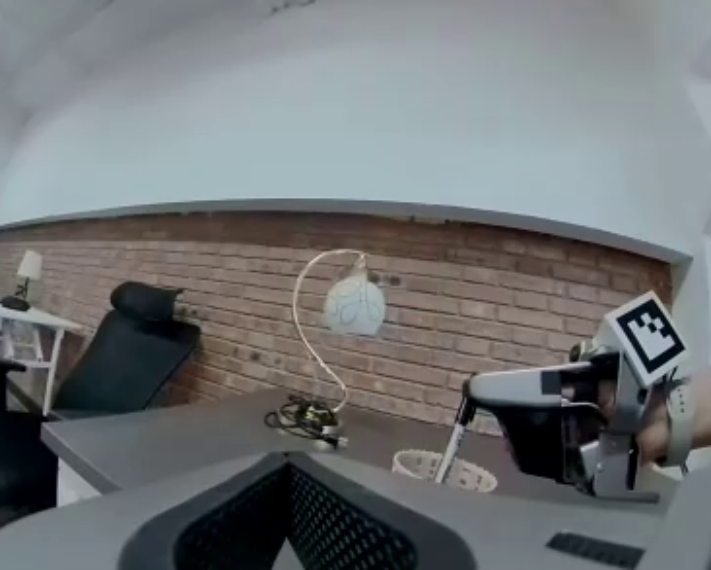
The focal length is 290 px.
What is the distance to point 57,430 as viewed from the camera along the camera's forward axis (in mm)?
217

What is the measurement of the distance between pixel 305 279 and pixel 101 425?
85.2 cm

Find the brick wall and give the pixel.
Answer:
(496, 320)

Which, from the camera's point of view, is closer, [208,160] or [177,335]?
[177,335]

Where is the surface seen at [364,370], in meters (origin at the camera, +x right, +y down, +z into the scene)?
(0.035, 0.290, 0.988)

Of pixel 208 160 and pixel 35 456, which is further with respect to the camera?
pixel 208 160

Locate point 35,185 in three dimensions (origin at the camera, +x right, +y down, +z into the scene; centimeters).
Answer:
(-264.8, -93.7, 152.5)

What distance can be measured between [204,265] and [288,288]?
16.80 inches

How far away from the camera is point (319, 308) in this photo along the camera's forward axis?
106.2cm

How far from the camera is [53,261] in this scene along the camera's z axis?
4.615 ft

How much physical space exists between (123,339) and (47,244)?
158.1cm

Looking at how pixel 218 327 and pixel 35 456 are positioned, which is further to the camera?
pixel 218 327

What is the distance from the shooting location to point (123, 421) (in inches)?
13.25

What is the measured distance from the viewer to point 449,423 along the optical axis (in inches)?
35.79

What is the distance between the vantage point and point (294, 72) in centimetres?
120.6

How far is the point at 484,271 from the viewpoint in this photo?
3.326 ft

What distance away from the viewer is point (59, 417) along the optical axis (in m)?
0.388

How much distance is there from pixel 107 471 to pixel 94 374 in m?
0.966
